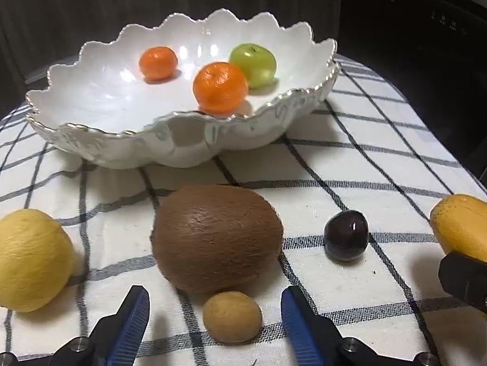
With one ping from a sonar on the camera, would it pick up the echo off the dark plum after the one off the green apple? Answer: no
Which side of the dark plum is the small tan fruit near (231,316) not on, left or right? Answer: right
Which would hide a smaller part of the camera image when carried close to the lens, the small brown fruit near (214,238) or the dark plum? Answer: the dark plum
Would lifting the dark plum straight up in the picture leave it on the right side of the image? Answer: yes
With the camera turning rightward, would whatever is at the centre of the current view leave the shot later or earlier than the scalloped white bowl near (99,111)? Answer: later
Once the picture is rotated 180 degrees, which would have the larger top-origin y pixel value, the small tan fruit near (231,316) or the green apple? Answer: the green apple
